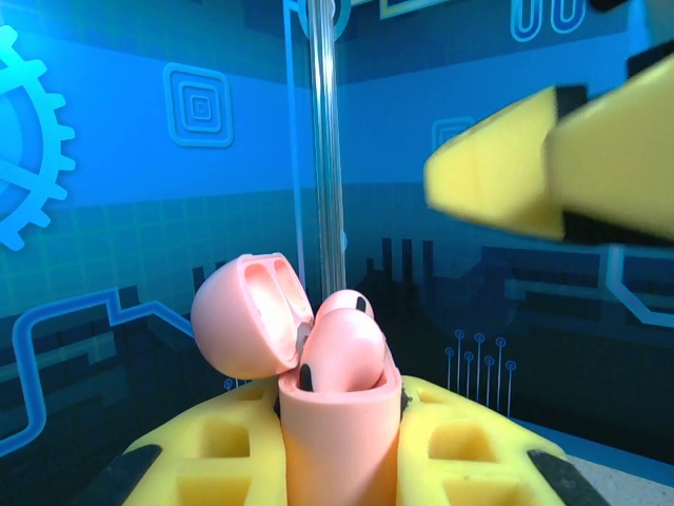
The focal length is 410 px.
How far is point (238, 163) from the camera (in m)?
0.683
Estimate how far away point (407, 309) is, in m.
0.806
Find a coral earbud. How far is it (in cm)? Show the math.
Position in the image: (344, 348)
Edge pixels: (304, 347), (384, 354)
Size in pixels = sqrt((384 - 304)**2 + (354 - 347)**2) = 80 px
Physical size ~ 1.4 cm
Distance from the camera = focal length * physical size / size in pixels = 410 * 1.4 / 80 = 7.2 cm
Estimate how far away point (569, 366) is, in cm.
64.6
